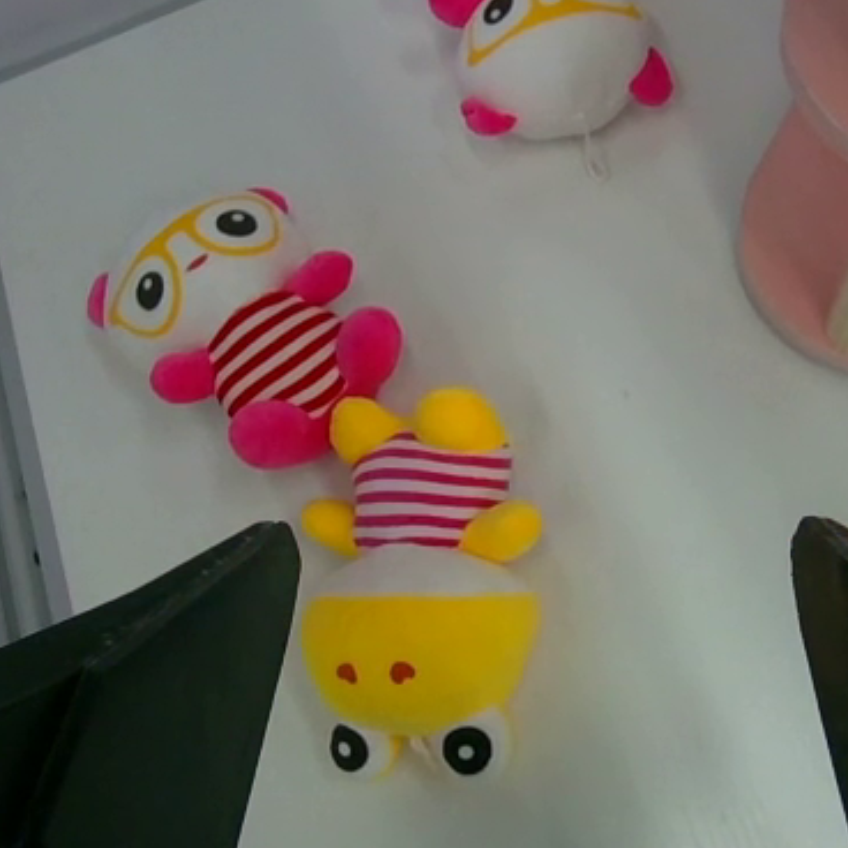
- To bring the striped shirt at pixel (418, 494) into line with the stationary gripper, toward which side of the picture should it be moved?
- right
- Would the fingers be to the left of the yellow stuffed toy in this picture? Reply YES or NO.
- NO
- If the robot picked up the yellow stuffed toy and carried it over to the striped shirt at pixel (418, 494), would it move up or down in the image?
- up
